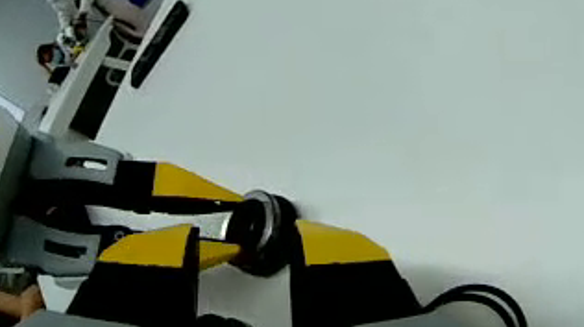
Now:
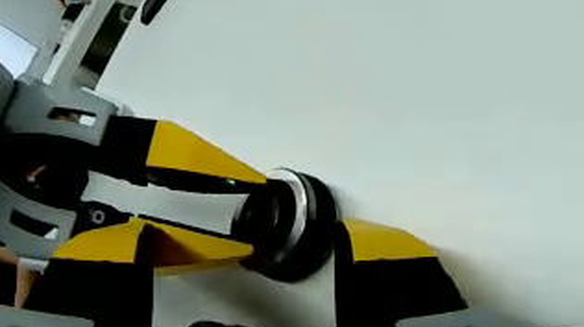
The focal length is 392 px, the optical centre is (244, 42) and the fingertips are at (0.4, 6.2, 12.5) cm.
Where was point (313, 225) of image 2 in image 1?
[278, 231]
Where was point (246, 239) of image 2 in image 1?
[236, 241]
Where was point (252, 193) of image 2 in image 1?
[234, 209]
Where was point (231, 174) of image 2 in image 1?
[218, 197]
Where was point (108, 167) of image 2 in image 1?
[116, 201]
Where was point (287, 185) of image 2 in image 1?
[259, 202]
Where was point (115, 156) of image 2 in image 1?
[125, 191]
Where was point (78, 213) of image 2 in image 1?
[102, 235]
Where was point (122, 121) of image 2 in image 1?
[128, 164]
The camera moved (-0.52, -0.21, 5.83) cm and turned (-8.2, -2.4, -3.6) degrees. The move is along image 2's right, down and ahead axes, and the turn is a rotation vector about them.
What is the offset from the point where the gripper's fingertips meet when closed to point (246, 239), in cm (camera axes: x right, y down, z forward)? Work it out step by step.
Same point in image 1: (236, 241)
Lens distortion: noticeable, but triangulation still works here
Corrected for the turn = (236, 241) rotated by (8.2, 2.4, 3.6) degrees = (242, 174)
Parallax in y = 174 − 239 = -65 px
Pixels from centre = 174 − 42 = 132 px
Depth = (focal length × move down − pixels from centre × move ahead) ÷ parallax = (392 × (-0.21) − 132 × 5.83) ÷ (-65) = (-82.32 − 769.56) ÷ (-65) = -851.88 ÷ (-65) = 13.1 cm
Right of the camera ≈ 0.1 cm
Down from the camera ≈ 7.2 cm
Offset = (right, down, depth) − fingertips = (0.1, 7.2, 13.1) − (0.4, 6.2, 12.5) = (-0.3, 1.0, 0.6) cm
Between the fingers? maybe
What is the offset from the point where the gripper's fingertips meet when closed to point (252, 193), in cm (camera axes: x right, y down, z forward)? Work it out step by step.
Same point in image 1: (234, 209)
Lens distortion: too large to triangulate
Depth by eye ≈ 14.1 cm
Right of the camera ≈ 0.3 cm
Down from the camera ≈ 5.7 cm
Offset = (right, down, depth) − fingertips = (0.3, 5.7, 14.1) − (0.4, 6.2, 12.5) = (-0.1, -0.5, 1.6) cm
Between the fingers? no
